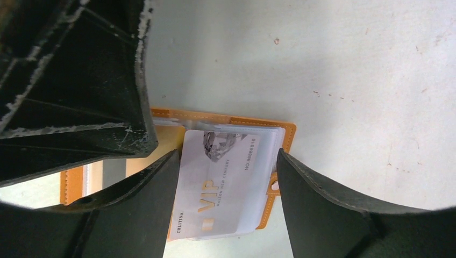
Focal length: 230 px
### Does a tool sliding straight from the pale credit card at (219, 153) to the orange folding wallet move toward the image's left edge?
yes

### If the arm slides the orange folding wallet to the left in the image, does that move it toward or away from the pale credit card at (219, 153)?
away from

